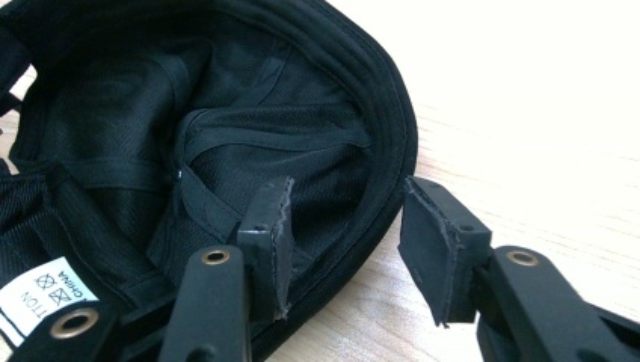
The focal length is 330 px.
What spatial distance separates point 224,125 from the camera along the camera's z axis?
164mm

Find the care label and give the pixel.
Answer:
[41,297]

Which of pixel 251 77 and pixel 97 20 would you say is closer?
pixel 97 20

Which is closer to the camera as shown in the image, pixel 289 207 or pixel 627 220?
pixel 289 207

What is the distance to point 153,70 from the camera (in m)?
0.174

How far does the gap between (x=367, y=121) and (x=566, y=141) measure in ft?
0.338

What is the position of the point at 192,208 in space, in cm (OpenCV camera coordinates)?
(-5.6, 1.2, 14.4)

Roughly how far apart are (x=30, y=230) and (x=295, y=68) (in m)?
0.150

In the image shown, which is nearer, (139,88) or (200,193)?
(200,193)

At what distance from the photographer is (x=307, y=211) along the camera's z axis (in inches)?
5.61

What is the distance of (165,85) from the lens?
0.566ft

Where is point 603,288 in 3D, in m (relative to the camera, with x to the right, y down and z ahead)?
(0.115, 0.044, 0.133)

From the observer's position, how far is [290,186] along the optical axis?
9.8cm

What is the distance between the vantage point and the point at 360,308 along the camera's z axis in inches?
5.48

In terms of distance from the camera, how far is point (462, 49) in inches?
8.28

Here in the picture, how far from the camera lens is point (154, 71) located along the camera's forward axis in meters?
0.174

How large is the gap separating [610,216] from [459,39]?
134mm

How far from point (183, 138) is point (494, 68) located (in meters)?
0.185
